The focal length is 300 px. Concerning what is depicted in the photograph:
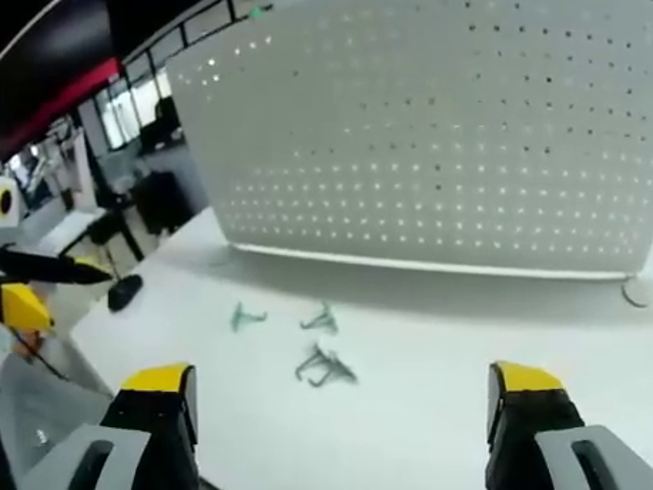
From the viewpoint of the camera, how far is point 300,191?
42.4 cm

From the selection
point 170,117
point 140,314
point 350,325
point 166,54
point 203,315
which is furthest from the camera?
point 166,54

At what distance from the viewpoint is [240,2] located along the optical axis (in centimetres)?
279.5

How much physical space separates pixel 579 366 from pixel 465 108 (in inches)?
12.02

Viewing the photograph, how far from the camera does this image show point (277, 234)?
499mm

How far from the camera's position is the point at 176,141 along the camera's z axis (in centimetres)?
241.7

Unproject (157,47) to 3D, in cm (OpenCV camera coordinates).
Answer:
(-284.6, -316.6, 359.3)

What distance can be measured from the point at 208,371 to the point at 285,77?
1.238 feet

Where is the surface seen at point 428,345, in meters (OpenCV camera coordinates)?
(0.111, 0.113, 0.309)

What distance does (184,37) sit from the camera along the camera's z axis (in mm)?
3350

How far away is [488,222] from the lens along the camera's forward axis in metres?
0.33

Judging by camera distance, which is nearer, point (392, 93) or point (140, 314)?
point (392, 93)

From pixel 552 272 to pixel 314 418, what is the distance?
0.35 meters

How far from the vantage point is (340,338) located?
350 millimetres

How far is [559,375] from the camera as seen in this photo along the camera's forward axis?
0.22m

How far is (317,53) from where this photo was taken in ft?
0.96

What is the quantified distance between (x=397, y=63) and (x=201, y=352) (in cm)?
42.6

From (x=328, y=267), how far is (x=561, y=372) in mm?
355

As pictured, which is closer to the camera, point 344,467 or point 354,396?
point 344,467

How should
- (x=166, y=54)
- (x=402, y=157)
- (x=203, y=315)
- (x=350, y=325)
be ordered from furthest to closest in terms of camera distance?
(x=166, y=54), (x=203, y=315), (x=350, y=325), (x=402, y=157)

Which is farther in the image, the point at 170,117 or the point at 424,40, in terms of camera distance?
the point at 170,117

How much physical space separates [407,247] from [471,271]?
0.319 ft

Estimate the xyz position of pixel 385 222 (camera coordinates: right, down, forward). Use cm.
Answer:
(7.8, -2.9, 39.5)
